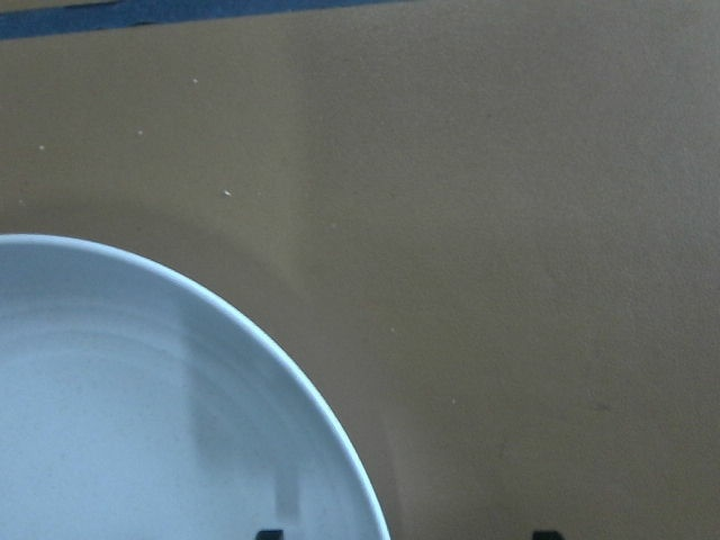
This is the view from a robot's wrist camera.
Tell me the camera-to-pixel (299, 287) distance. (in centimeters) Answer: 17.3
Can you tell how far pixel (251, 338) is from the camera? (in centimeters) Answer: 15.2
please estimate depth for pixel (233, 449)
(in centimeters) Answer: 16.8
